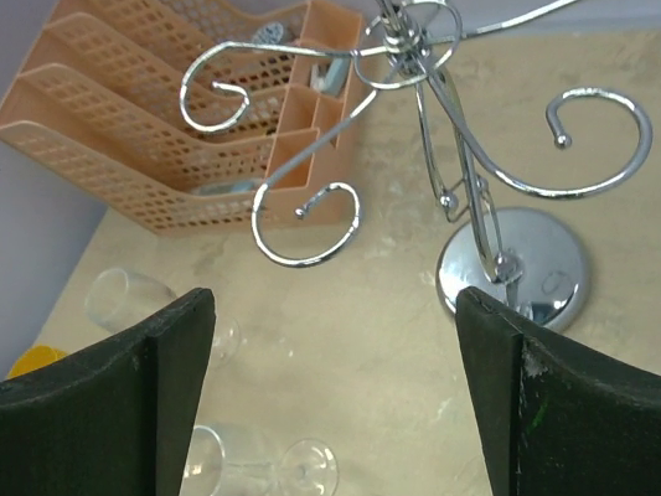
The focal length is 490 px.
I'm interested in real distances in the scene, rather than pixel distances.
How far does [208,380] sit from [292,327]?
12.8cm

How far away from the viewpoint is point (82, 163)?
0.583 m

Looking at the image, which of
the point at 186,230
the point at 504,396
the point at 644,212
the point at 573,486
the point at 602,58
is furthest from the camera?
the point at 186,230

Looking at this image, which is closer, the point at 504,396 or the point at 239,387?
the point at 504,396

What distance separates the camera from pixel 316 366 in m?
0.551

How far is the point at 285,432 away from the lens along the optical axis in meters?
0.534

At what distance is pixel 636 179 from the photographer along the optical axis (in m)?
0.475

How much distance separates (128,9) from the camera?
26.22 inches

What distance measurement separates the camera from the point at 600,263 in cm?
45.9

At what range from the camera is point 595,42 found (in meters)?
0.561

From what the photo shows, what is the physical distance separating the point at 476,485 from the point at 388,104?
47.5cm

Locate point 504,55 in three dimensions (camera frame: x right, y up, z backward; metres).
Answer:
(0.222, 0.247, -0.614)

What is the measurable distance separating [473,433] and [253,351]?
275mm

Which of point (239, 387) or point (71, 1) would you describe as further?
point (71, 1)

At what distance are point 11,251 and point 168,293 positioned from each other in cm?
41.5

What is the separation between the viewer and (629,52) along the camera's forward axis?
1.758 ft

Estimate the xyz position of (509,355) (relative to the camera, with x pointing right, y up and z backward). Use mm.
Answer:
(38, -23, -102)

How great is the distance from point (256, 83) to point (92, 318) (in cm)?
44.7

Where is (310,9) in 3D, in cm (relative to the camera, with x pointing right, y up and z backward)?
(-2.9, 34.3, -69.4)

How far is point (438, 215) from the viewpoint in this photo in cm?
56.0

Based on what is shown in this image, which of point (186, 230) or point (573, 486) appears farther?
point (186, 230)

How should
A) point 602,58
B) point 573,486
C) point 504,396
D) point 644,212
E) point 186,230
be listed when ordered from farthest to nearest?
1. point 186,230
2. point 602,58
3. point 644,212
4. point 504,396
5. point 573,486

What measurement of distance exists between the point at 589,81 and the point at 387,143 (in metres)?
0.246
